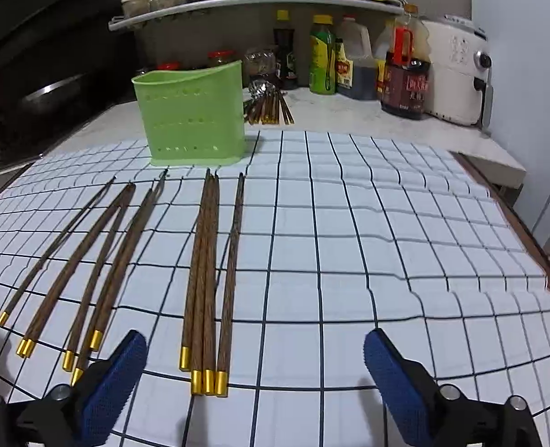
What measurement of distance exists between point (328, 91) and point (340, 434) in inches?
31.30

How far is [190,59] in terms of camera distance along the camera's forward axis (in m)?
0.754

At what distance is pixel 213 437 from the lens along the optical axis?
0.124 m

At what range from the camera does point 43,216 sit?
11.81 inches

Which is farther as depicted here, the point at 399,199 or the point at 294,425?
the point at 399,199

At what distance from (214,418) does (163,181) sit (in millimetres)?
291

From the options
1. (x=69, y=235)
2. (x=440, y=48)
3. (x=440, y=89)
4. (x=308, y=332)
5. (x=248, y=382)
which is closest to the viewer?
(x=248, y=382)

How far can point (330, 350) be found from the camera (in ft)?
0.552

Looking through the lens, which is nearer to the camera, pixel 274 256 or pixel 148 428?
pixel 148 428

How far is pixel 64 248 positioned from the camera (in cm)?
24.9

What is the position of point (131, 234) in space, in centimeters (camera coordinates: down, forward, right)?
(0.9, 26.0, -14.6)

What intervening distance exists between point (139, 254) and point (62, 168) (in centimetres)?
36.7

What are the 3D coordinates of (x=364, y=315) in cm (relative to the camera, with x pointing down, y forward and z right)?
(6.4, 18.8, 6.6)

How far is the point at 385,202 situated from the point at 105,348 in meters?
0.309

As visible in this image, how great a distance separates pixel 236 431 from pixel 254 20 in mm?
907

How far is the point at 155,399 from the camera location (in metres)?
0.139

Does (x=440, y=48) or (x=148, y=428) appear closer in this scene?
(x=148, y=428)

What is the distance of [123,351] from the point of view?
8.1cm

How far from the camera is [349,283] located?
0.213 meters

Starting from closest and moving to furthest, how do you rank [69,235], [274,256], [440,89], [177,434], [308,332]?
[177,434]
[308,332]
[274,256]
[69,235]
[440,89]

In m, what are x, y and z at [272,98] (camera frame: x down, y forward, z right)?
(-0.310, 0.647, -0.002)

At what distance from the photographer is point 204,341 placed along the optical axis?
0.173 m

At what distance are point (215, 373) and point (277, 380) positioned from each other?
40 millimetres
